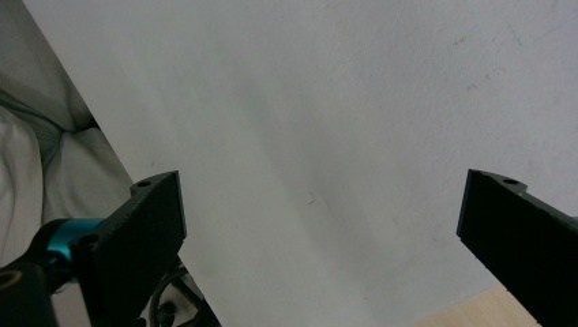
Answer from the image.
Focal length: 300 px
| lens-to-surface at [183, 311] distance (centimeters) | 85 |
| d(the surface at [434, 179], the surface at [529, 64]) (centimeters) | 8 |
| spatial distance the surface at [183, 311] to the surface at [551, 82] (centimeters) | 95 |
| the surface at [184, 117] distance from viewpoint (centimeters) | 19 |
